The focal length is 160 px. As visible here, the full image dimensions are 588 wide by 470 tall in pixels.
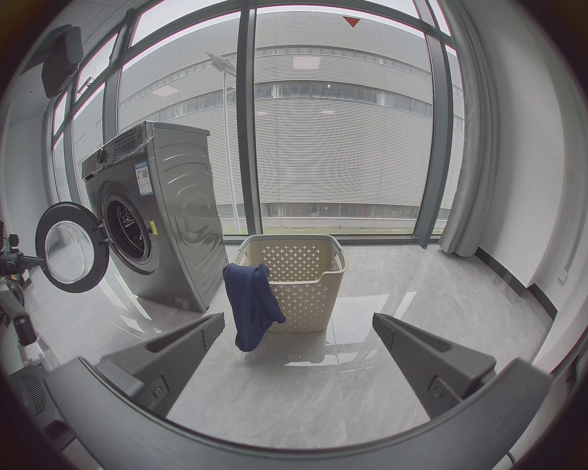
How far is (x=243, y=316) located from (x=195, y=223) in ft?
1.468

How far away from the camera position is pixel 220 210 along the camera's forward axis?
4.061 feet

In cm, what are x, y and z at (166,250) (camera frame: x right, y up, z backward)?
(-48.3, -6.2, -49.6)

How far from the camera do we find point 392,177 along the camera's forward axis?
1.103 m

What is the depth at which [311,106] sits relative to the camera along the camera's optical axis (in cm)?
89.6

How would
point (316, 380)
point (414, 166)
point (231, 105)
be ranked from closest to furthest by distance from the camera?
point (316, 380) → point (231, 105) → point (414, 166)

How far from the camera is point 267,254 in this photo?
70.7cm

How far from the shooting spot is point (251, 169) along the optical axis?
1.002 metres

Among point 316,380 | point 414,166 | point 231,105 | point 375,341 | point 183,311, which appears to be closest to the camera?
point 316,380

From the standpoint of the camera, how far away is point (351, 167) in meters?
1.084

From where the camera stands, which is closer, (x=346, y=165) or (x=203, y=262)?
(x=203, y=262)

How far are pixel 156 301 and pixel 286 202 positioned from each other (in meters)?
1.093

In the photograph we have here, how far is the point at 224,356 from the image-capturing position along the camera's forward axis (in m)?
0.500

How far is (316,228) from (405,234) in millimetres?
878

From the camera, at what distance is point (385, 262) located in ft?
3.427

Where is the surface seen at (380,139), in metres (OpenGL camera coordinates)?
(0.631, 0.695, -0.978)

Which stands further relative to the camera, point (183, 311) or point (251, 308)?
point (183, 311)

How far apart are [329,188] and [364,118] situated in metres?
0.577

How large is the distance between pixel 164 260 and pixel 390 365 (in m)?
0.972

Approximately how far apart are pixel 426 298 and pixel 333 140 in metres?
1.175

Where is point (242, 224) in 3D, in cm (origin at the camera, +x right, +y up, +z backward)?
(-43.8, 8.5, -128.9)

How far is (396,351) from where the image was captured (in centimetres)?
6.8
